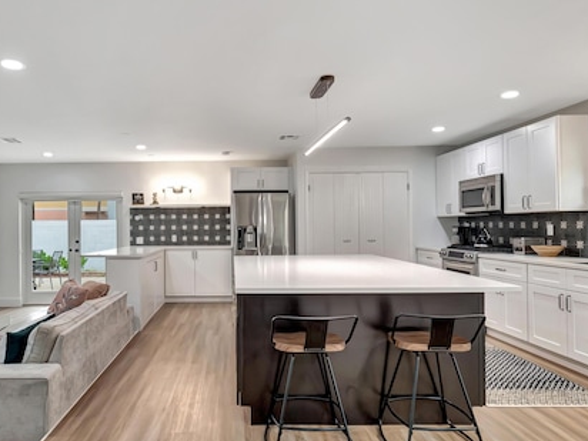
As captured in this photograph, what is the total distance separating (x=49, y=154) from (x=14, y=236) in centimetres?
171

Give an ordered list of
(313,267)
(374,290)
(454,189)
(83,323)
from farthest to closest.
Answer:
1. (454,189)
2. (313,267)
3. (83,323)
4. (374,290)

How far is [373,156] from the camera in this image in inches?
247

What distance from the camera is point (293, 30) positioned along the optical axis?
2416mm

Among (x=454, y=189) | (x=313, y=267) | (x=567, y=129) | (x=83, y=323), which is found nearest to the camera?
(x=83, y=323)

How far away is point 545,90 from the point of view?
3.93 m

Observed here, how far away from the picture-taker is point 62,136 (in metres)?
4.61

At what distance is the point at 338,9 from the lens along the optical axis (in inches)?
87.7

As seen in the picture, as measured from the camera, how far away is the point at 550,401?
3218mm

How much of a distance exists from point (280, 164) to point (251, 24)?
468 cm

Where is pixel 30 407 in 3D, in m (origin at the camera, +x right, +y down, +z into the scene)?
(-1.50, 1.07, 2.17)

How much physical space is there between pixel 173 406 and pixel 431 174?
494cm

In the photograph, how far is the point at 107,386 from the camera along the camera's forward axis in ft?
10.1

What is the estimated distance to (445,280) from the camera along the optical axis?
2.66 meters

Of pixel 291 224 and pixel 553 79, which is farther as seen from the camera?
pixel 291 224

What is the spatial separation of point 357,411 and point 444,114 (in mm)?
3169

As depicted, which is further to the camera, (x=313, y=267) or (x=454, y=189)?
(x=454, y=189)

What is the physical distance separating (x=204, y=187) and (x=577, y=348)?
510 centimetres

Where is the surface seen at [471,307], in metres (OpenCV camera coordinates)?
(1.05, 0.53, 2.74)

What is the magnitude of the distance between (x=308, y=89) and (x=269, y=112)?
0.71m

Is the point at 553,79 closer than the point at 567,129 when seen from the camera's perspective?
Yes

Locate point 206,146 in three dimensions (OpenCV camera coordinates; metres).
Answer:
(-1.20, -1.00, 5.57)

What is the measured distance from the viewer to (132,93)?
328 cm
